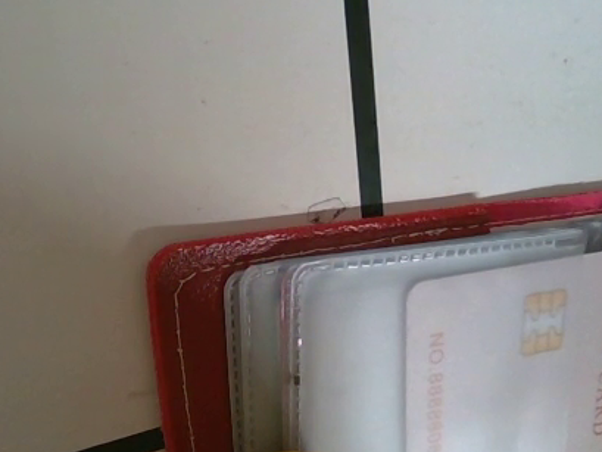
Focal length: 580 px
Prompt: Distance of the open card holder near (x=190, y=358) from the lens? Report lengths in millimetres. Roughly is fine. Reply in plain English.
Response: Seen from the camera, the open card holder near (x=190, y=358) lies at a depth of 84 millimeters.

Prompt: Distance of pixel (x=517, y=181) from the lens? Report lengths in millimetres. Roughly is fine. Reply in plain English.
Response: Seen from the camera, pixel (x=517, y=181) lies at a depth of 104 millimeters.

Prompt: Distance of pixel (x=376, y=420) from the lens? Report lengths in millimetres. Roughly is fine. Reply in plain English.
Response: Seen from the camera, pixel (x=376, y=420) lies at a depth of 93 millimeters.

